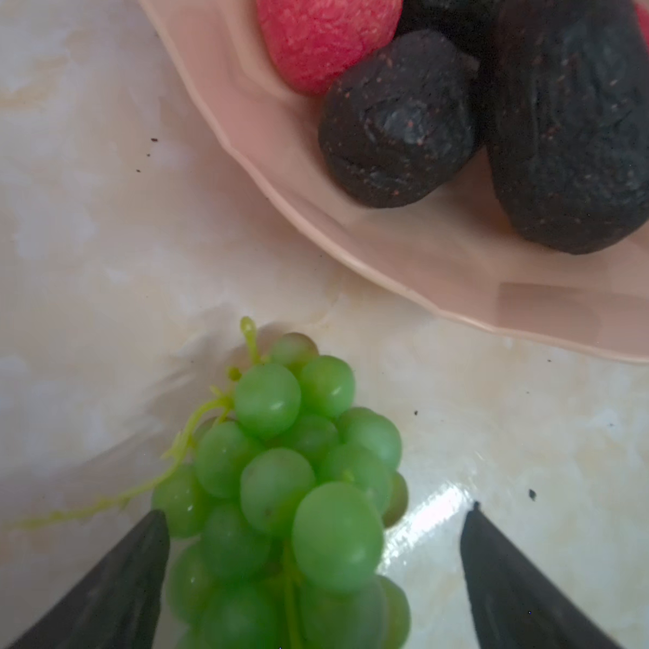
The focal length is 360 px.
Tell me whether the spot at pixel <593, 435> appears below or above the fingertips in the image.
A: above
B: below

A

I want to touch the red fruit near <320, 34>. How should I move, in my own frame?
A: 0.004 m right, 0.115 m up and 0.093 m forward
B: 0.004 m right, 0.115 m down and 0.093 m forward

A

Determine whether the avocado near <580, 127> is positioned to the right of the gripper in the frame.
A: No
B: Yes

B

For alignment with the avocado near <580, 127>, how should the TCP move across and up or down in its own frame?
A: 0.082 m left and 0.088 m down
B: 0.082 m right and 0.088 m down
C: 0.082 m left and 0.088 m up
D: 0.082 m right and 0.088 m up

D

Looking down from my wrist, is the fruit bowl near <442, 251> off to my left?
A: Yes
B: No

B

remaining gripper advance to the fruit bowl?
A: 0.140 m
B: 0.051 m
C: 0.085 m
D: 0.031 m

C

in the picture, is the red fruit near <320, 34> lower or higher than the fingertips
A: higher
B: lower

A

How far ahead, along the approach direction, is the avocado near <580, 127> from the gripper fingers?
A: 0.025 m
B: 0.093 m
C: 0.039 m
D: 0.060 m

D

